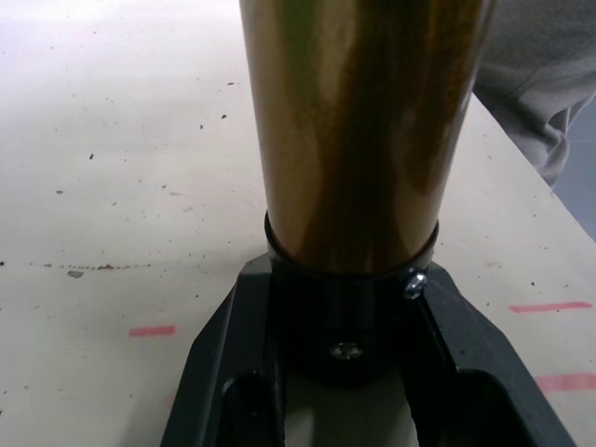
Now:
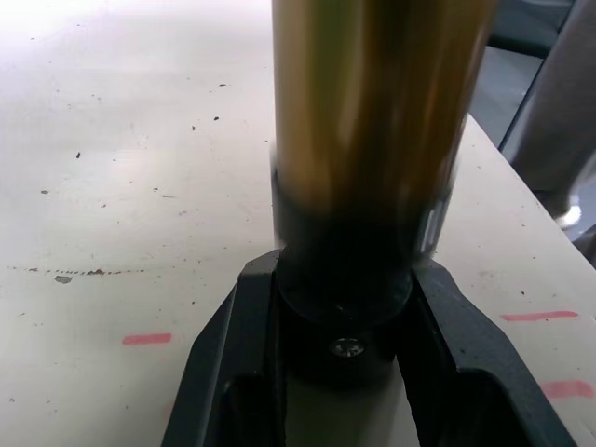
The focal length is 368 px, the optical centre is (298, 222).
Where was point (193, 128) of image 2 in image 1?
[201, 126]
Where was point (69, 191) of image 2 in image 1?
[82, 190]
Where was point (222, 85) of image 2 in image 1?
[230, 83]
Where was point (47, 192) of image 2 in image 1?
[62, 192]
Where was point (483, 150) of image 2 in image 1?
[495, 139]
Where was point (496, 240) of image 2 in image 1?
[506, 231]
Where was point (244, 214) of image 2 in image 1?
[249, 209]
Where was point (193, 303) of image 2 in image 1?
[196, 296]
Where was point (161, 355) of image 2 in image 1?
[165, 346]
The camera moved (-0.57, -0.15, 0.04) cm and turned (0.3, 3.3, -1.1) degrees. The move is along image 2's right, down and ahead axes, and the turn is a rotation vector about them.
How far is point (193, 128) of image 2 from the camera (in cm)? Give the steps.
Same point in image 1: (201, 126)
Lens distortion: small
With the camera's turn undone = (201, 126) rotated by (-0.3, -3.3, 1.1) degrees = (180, 124)
Disparity in x = 180 - 193 = -13 px
Pixels from centre = 180 - 298 = -118 px
Depth = (focal length * move right - pixels from centre * move ahead) / disparity = (368 * (-0.57) - (-118) * 0.04) / (-13) = (-209.76 - (-4.72)) / (-13) = -205.04 / (-13) = 15.8 cm
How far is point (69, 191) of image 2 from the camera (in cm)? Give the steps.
Same point in image 1: (82, 190)
Lens distortion: small
With the camera's turn undone = (82, 190) rotated by (-0.3, -3.3, 1.1) degrees = (53, 186)
Disparity in x = 53 - 69 = -16 px
Pixels from centre = 53 - 298 = -245 px
Depth = (focal length * move right - pixels from centre * move ahead) / disparity = (368 * (-0.57) - (-245) * 0.04) / (-16) = (-209.76 - (-9.8)) / (-16) = -199.96 / (-16) = 12.5 cm
